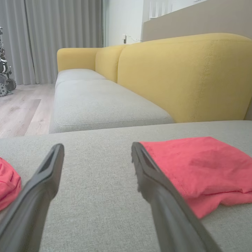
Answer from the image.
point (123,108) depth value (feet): 2.7
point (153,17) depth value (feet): 6.0
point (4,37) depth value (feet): 9.5
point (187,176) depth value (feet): 1.0
